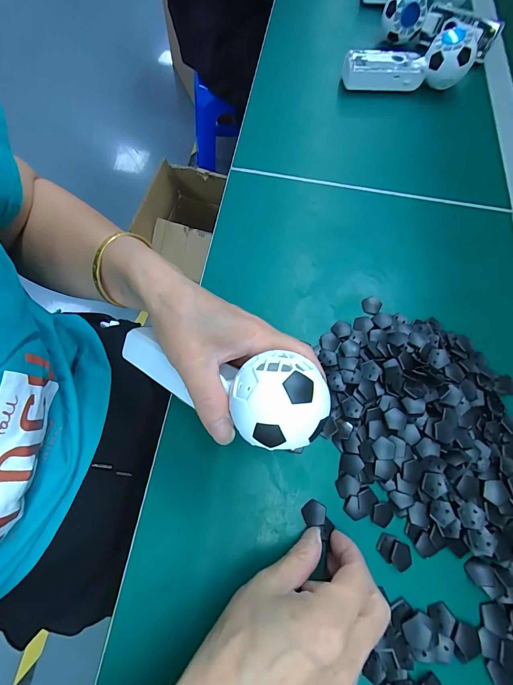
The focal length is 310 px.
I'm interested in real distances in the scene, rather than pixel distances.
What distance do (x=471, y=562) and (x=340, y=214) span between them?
34.6 centimetres

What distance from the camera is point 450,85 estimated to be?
44.3cm

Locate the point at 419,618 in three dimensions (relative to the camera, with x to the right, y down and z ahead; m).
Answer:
(0.116, 0.196, 0.219)

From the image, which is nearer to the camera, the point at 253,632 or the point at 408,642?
the point at 253,632

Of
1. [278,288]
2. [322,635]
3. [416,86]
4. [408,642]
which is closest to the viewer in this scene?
[322,635]

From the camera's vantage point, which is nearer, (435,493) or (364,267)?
(435,493)

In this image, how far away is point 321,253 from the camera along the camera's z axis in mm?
340

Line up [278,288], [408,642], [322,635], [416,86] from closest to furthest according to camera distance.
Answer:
[322,635] → [408,642] → [278,288] → [416,86]

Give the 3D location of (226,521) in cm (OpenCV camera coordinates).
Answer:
(-2.4, 14.4, 24.8)

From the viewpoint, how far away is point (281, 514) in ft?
0.809

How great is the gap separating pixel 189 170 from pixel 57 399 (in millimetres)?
847

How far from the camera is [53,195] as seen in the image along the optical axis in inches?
10.23

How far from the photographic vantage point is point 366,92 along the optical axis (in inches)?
17.64

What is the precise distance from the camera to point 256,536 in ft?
0.792

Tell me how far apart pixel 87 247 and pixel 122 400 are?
180mm

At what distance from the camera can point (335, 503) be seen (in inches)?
9.91

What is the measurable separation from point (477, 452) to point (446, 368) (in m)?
0.073

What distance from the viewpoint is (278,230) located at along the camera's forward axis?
0.367 metres

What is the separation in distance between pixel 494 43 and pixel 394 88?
179mm

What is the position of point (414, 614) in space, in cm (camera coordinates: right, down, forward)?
(11.5, 19.7, 22.3)

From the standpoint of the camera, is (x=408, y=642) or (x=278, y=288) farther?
(x=278, y=288)

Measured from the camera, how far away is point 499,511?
0.244m

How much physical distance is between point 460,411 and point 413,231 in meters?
0.202
